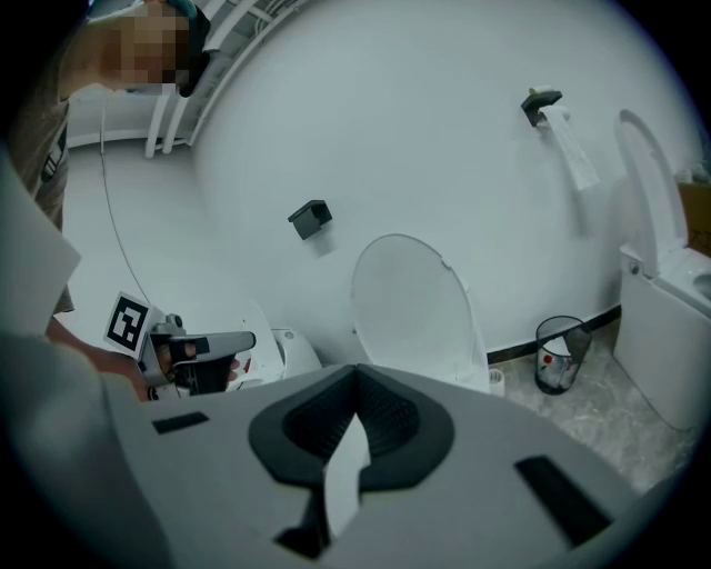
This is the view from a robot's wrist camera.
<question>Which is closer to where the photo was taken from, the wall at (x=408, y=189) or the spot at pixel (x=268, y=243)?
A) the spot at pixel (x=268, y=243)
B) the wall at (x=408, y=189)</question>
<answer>B</answer>
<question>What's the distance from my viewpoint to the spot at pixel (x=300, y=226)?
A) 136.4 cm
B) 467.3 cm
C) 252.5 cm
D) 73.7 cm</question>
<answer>D</answer>
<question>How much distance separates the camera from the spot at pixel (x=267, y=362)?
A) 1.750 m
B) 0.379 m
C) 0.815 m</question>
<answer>C</answer>
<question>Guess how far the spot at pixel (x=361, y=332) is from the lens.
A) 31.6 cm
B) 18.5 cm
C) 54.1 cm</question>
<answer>C</answer>
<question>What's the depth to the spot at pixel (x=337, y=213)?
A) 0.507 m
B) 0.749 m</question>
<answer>B</answer>
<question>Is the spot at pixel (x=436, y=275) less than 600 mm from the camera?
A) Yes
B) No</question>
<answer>A</answer>
